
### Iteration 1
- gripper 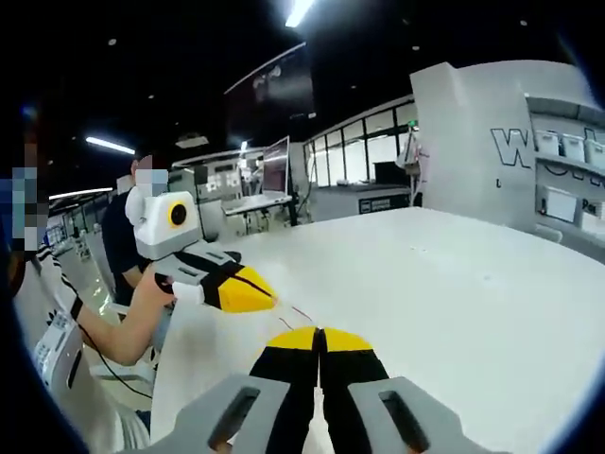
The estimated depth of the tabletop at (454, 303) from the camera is 0.9 feet.
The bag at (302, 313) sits 1.0 feet from the camera.
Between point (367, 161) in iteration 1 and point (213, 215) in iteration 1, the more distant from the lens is point (367, 161) in iteration 1.

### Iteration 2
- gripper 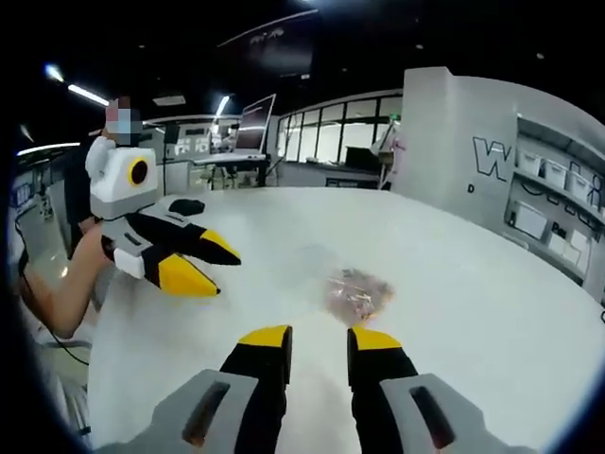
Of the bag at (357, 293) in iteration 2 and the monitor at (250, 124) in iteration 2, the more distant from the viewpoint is the monitor.
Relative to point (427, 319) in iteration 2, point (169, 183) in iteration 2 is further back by 8.6 feet.
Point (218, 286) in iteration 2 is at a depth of 0.7 feet.
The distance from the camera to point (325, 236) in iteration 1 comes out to 2.3 feet.
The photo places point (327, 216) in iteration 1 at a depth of 10.1 feet.
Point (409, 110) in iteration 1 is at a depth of 10.3 feet.
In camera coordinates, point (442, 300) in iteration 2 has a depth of 0.7 feet.
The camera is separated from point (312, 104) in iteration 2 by 15.0 feet.
